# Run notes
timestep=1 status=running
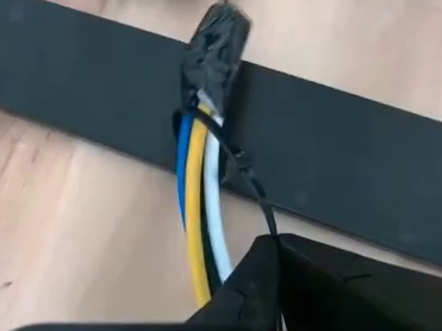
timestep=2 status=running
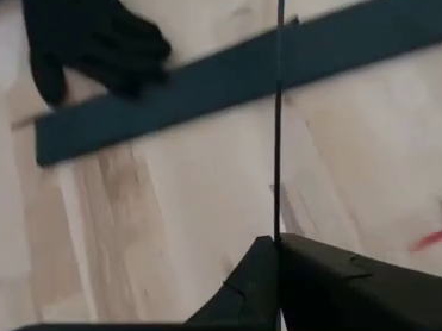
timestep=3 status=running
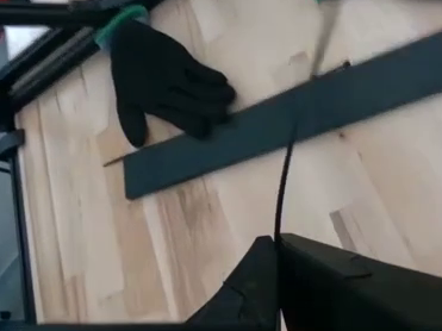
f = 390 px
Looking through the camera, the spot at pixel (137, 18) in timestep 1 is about 17 cm away.
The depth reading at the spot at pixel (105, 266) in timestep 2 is 32 cm.
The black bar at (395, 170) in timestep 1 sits 14 cm from the camera.
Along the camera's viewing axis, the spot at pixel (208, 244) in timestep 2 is 30 cm out.
